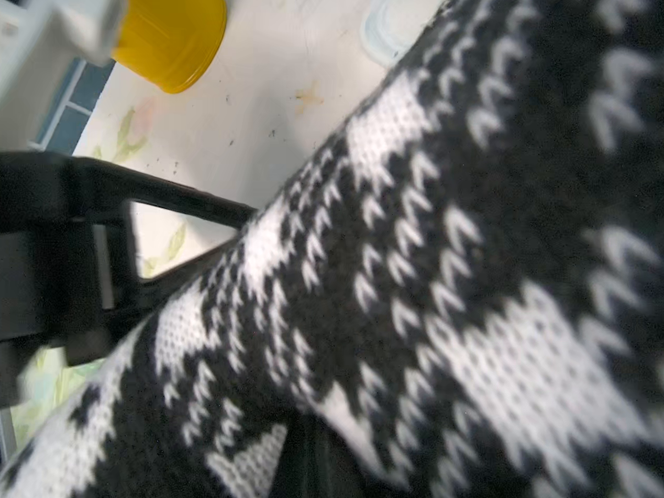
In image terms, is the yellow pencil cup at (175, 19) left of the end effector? Yes.
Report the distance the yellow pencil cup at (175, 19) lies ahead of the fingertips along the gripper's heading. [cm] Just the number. 22.1
